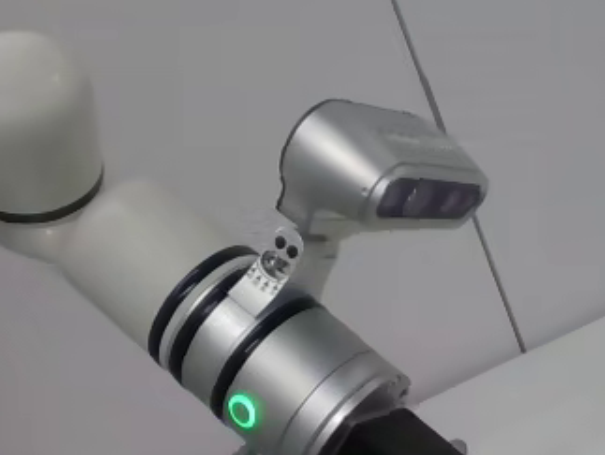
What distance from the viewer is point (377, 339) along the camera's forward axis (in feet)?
2.86

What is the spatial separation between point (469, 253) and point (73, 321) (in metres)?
0.30

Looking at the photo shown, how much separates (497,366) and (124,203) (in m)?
0.46

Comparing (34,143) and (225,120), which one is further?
(225,120)

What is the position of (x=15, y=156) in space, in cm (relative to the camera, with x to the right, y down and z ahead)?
(-11.1, -2.8, 46.3)

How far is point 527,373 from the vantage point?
2.750 ft

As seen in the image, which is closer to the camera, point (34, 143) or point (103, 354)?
point (34, 143)

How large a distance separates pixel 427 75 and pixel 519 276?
175 mm

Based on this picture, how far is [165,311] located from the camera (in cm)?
46.8

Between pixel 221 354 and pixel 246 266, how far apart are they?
0.04 meters

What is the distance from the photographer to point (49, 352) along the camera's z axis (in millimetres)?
824

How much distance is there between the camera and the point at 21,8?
0.78 metres

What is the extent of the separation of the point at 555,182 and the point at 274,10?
25.5 cm

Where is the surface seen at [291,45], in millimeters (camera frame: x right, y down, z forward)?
(-8, -131, 823)

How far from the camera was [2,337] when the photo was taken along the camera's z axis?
2.679ft

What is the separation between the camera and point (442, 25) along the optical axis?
0.84 m

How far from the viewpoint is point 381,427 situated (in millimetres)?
441

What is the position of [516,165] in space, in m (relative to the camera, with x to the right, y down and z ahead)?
(0.165, -0.048, 0.870)

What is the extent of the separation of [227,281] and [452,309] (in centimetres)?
43.8

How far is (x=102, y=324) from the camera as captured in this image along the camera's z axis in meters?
0.83

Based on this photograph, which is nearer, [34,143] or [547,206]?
[34,143]
